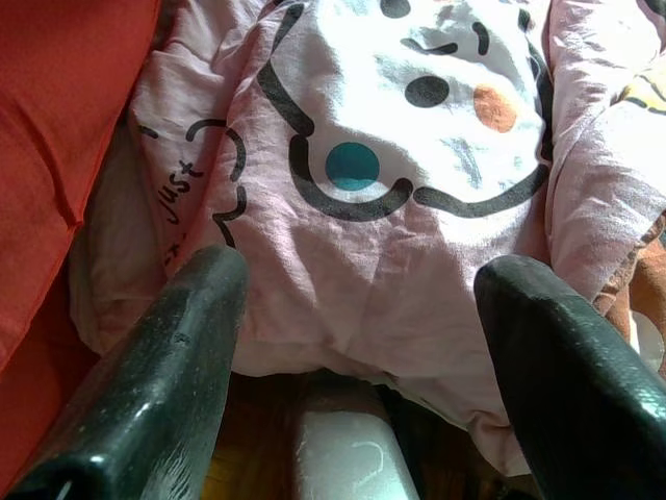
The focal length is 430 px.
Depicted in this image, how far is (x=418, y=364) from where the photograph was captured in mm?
239

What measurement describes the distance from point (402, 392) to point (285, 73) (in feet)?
0.688

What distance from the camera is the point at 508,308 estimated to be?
8.3cm

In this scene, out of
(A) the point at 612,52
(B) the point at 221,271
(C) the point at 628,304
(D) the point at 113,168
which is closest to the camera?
(B) the point at 221,271

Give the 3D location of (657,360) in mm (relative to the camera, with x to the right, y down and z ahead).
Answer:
(161, 56, 208)

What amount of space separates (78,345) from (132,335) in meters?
0.311

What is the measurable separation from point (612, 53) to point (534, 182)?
0.093m

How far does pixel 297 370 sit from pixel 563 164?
19.6 centimetres

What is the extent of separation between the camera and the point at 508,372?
8.6cm

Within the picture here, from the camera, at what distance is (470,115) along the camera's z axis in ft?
0.746

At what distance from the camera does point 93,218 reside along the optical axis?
273 mm

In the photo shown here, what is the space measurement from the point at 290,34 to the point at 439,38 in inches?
3.36

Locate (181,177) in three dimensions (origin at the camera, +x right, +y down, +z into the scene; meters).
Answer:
(-0.093, -0.044, 0.251)

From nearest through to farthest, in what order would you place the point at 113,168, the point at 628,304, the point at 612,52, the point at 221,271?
the point at 221,271, the point at 628,304, the point at 612,52, the point at 113,168

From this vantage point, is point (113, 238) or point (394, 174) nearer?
point (394, 174)

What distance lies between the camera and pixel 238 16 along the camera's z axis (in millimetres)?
263

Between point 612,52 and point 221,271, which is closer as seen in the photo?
point 221,271

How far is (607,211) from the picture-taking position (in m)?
0.186

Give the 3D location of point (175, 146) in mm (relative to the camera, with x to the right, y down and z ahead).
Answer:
(-95, -62, 247)

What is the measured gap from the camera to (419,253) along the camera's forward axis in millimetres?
212

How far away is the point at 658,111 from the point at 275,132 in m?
0.193

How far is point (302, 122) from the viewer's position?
0.217 m

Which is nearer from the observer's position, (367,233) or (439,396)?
(367,233)
